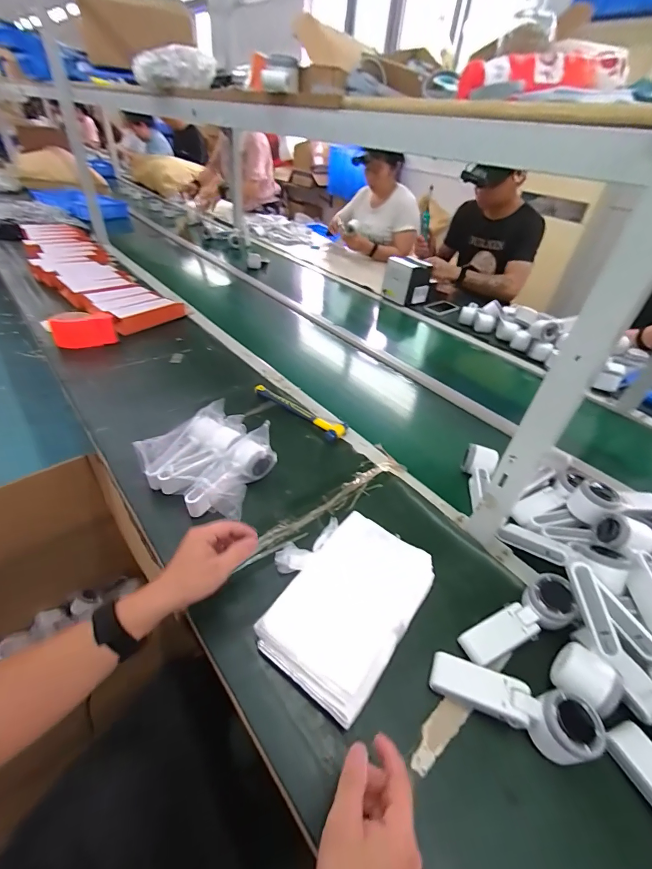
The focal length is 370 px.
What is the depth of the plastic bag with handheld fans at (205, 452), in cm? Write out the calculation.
Opposite edges: (137, 457), (277, 457)
Actual size across the view: about 24.2 cm
Apparent size = 277 - 137 = 140 px
Distance from the camera = focal length * actual size / apparent size = 370 * 24.2 / 140 = 64.0 cm
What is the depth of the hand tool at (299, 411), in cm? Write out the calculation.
Opposite edges: (255, 392), (345, 436)
Actual size across the view: about 22.4 cm
Apparent size = sqrt((345 - 255)^2 + (436 - 392)^2) = 100 px
Distance from the camera = focal length * actual size / apparent size = 370 * 22.4 / 100 = 82.9 cm
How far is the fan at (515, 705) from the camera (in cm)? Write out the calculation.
Opposite edges: (428, 677), (606, 746)
Actual size across the view: about 21.3 cm
Apparent size = sqrt((606 - 428)^2 + (746 - 677)^2) = 191 px
Distance from the camera = focal length * actual size / apparent size = 370 * 21.3 / 191 = 41.3 cm
